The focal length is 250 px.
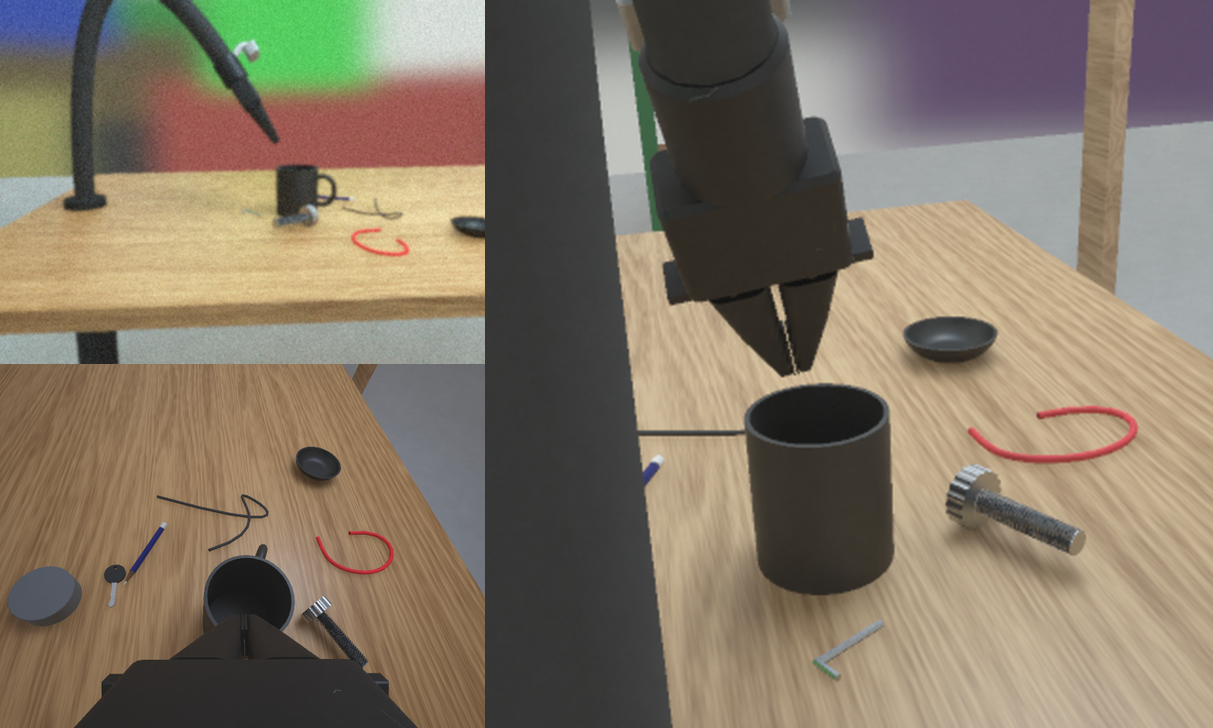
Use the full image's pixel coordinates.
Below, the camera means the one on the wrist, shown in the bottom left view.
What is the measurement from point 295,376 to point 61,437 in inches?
21.87

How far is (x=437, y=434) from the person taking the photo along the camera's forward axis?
187.4 cm

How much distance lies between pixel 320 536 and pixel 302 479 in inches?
4.76

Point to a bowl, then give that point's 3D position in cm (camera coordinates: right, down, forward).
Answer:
[317, 463], at (14.1, -15.4, 47.4)

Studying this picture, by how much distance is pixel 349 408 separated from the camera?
1.987 ft

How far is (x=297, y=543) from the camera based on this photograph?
376 mm

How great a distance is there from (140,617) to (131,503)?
0.172 metres

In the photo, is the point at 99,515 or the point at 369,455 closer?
the point at 99,515

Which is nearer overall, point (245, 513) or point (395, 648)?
point (395, 648)

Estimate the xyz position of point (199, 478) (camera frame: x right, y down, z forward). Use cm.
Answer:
(-7.1, -11.2, 41.7)

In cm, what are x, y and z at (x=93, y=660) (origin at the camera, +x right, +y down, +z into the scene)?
(-15.4, 11.9, 26.1)

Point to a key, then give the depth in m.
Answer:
[114, 579], 0.305 m

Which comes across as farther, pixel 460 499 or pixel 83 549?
pixel 460 499

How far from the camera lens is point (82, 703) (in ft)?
0.793

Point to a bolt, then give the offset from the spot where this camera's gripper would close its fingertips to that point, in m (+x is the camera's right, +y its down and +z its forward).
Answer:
(333,630), offset (0.103, 0.046, 0.127)

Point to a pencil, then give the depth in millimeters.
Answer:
[145,551], 326 millimeters

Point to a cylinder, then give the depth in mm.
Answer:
(45, 596), 265 mm

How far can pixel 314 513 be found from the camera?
41.3 cm

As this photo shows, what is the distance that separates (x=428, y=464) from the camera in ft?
5.413

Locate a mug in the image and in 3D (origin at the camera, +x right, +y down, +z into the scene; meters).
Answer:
(248, 592), at (0.007, 0.057, 0.314)

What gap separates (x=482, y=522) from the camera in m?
1.436

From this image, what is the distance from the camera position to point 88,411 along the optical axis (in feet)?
1.520

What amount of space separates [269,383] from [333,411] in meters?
0.167
